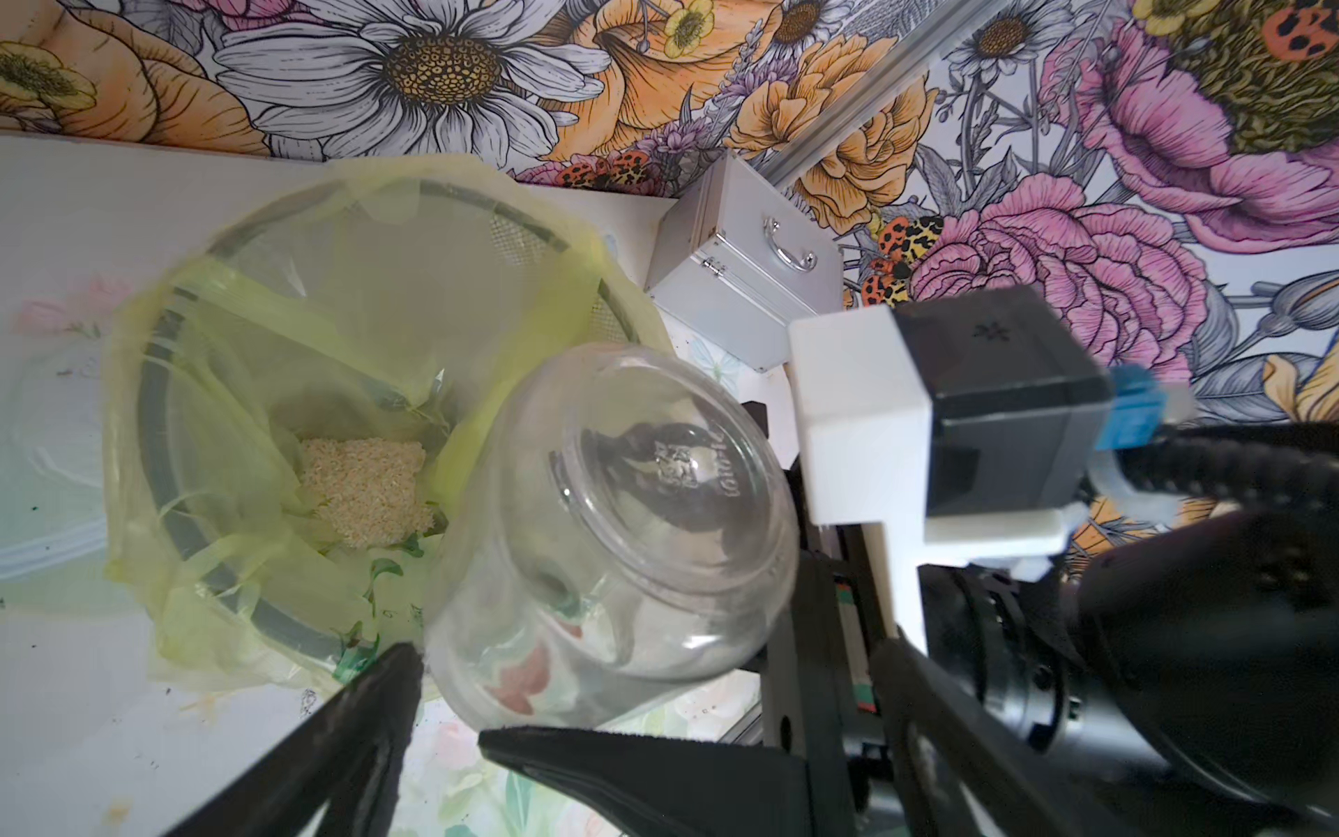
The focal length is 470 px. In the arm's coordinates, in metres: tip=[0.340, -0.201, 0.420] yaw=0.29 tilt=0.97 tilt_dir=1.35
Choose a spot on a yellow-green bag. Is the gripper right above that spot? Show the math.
Yellow-green bag: pixel (365, 315)
Going straight down, the gripper lands at: (639, 666)
Offset right in the picture ≈ -0.060 m
Offset up in the picture ≈ 0.146 m
Picture right, in the arm's axes = (cos(yaw), sin(yaw)) = (cos(0.29), sin(0.29)) = (0.958, 0.286)
Picture up, in the arm's axes = (-sin(yaw), cos(yaw)) = (-0.286, 0.958)
Move = offset right * picture right + offset up * picture up = -0.060 * (0.958, 0.286) + 0.146 * (-0.286, 0.958) = (-0.099, 0.123) m
New position = tip + move = (0.340, -0.201) + (-0.099, 0.123) = (0.241, -0.078) m
Length of the move = sqrt((-0.099)^2 + 0.123^2) = 0.158 m
Lined up (within 0.02 m)? 0.158 >= 0.02, so no
